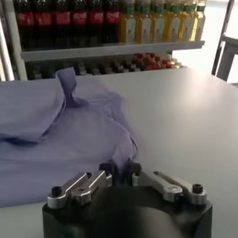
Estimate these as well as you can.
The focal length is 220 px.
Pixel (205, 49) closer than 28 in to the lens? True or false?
false
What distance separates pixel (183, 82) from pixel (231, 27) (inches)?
Just about 70.4 in.
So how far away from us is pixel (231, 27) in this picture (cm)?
Maybe 183.1 cm.
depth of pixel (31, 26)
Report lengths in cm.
Roughly 82.8 cm.
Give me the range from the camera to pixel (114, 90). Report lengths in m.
Maybe 0.361 m.
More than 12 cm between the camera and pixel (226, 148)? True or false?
true
